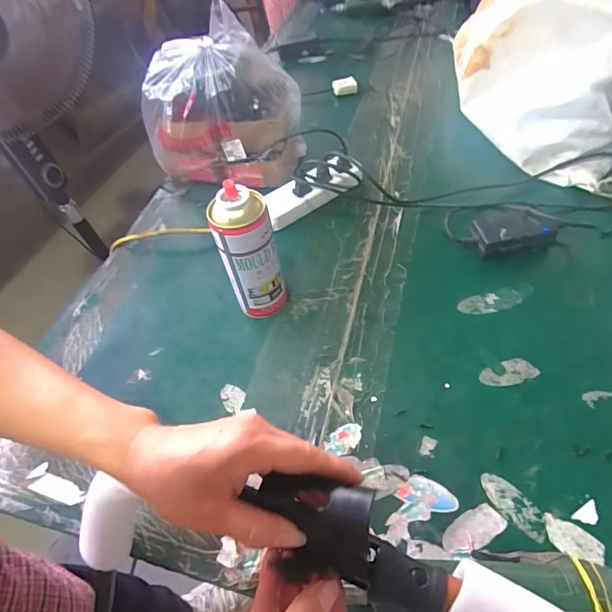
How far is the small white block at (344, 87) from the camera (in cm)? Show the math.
Opposite edges: (331, 86), (357, 86)
Actual span ≈ 5.5 cm
Span in pixels = 357 - 331 = 26 px
Focal length ≈ 410 px
Depth = focal length * actual span / span in pixels = 410 * 5.5 / 26 = 86.7 cm
